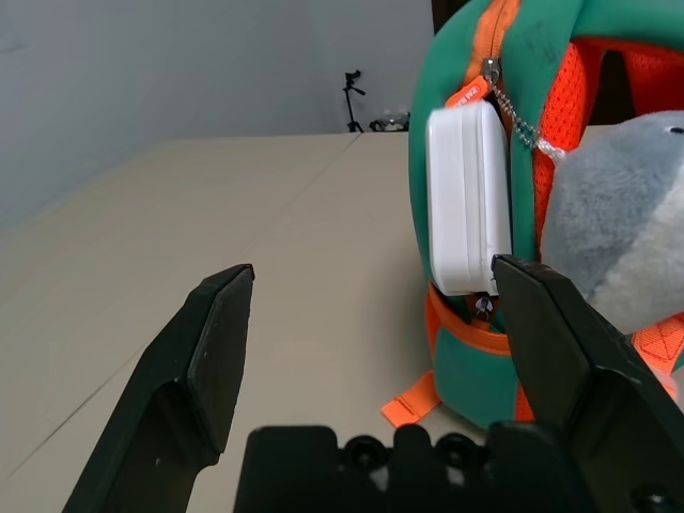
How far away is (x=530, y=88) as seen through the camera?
0.193 meters

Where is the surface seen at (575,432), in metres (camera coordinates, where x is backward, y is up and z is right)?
(-0.080, -0.033, 0.044)

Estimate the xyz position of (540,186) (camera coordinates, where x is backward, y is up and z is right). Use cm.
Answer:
(-19.3, 3.3, 9.1)

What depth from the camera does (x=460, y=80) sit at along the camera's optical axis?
0.217 metres

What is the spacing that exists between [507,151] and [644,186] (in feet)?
0.222

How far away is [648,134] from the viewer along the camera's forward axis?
0.501 feet

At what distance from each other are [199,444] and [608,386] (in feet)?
0.254

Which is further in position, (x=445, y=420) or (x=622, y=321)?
(x=445, y=420)

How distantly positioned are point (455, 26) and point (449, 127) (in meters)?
0.069

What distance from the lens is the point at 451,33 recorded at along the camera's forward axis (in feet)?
0.746

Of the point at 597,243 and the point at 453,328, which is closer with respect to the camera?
the point at 597,243

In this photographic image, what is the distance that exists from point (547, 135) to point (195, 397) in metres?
0.184

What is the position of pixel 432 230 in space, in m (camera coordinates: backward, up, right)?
(-0.204, 0.013, 0.043)

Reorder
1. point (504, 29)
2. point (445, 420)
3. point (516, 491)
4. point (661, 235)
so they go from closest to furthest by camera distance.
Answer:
point (516, 491) → point (661, 235) → point (504, 29) → point (445, 420)

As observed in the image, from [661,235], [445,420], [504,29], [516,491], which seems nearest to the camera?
[516,491]

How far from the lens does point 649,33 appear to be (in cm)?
17.2

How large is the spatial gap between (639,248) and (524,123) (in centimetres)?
7.6

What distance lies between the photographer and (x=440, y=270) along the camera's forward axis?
0.201 metres

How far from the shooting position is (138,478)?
2.64 inches

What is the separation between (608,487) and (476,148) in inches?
5.99

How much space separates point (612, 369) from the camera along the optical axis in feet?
0.239

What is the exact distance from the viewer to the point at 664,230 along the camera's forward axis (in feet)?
0.472

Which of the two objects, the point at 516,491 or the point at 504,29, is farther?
the point at 504,29
